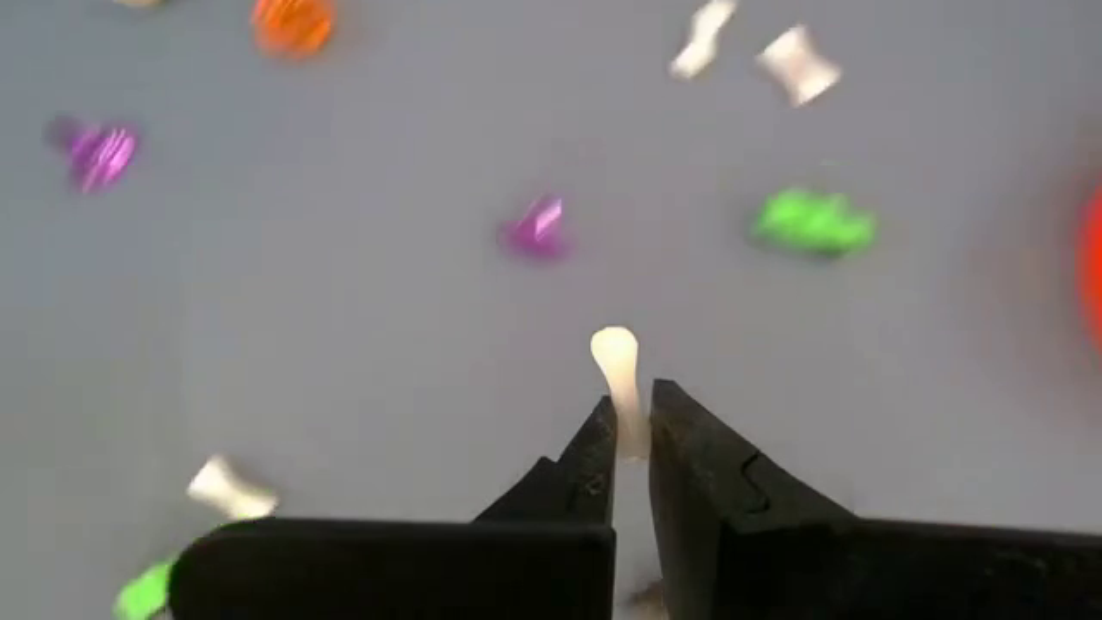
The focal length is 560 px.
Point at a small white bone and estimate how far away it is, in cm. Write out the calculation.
Position in the image: (801, 69)
Edge pixels: (778, 38), (820, 92)
Size in pixels = √((820 − 778)² + (92 − 38)²) = 68 px
Physical size ≈ 2.5 cm
Depth = focal length × physical size ÷ size in pixels = 560 × 2.5 ÷ 68 = 20.6 cm
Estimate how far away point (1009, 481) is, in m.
0.187
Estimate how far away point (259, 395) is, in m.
0.178
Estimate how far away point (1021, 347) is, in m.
0.193
